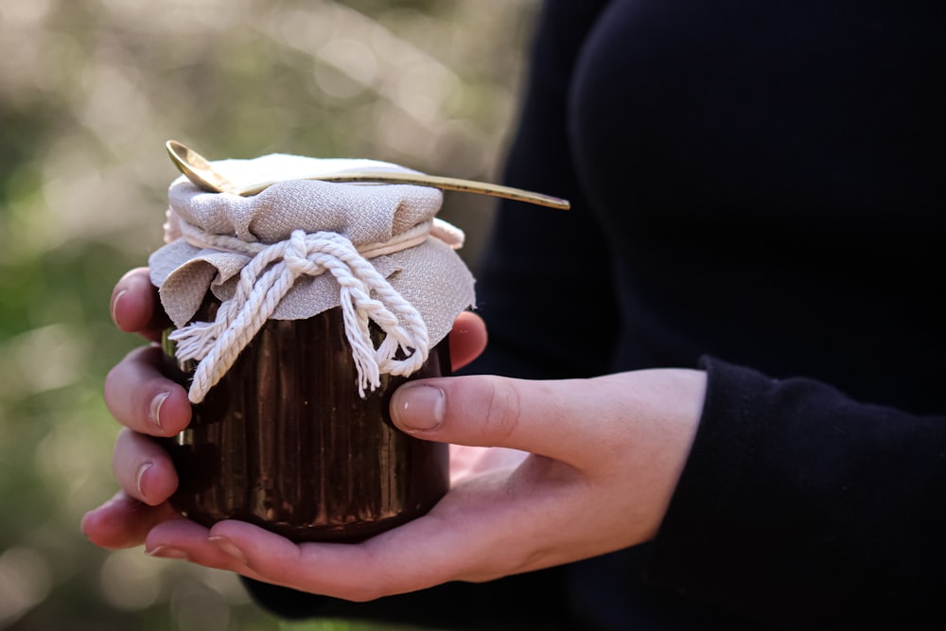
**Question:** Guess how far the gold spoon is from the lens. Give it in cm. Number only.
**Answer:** 41.2

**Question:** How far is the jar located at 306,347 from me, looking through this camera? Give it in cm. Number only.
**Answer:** 38.9

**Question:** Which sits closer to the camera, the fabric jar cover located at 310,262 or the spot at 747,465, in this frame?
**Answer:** fabric jar cover located at 310,262

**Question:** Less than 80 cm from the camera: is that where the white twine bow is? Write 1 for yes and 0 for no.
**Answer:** 1

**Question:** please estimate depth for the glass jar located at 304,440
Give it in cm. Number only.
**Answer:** 39.5

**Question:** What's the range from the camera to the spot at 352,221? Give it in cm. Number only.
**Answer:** 38.4

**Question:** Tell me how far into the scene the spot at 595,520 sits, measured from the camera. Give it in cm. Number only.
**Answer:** 43.1

